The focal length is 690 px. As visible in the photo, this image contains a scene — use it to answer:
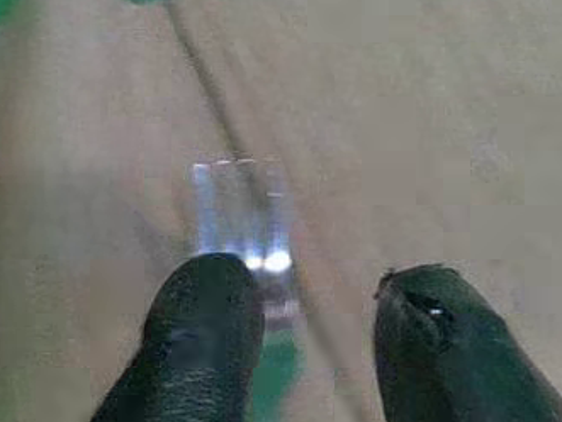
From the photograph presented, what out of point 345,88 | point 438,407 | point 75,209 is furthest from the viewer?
point 345,88

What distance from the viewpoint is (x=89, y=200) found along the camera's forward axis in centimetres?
19.0

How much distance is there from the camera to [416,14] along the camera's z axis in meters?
0.27

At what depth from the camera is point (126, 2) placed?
0.804 ft

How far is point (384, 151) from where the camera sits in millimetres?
227

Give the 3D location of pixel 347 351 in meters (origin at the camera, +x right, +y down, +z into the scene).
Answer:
(0.017, 0.037, 0.182)

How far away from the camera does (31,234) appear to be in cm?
18.4

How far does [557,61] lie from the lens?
0.860ft

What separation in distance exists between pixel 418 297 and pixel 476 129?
0.17 m

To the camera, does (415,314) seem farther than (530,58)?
No

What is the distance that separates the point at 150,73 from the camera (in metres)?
0.23

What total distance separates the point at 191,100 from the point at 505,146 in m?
0.11

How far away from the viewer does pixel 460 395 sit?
6.7 centimetres

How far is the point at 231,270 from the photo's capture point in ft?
0.29

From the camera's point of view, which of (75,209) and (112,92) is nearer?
(75,209)

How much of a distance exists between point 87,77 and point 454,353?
169 millimetres

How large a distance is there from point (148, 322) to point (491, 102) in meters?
0.19

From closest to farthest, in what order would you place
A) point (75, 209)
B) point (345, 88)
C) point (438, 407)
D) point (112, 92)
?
point (438, 407) < point (75, 209) < point (112, 92) < point (345, 88)

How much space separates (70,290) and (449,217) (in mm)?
113

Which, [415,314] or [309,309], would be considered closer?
[415,314]

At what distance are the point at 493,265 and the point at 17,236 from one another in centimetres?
13.4

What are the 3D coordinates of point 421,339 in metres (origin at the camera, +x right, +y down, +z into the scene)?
(0.016, 0.014, 0.077)

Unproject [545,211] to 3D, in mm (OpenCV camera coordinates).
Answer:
(82, 0, 216)
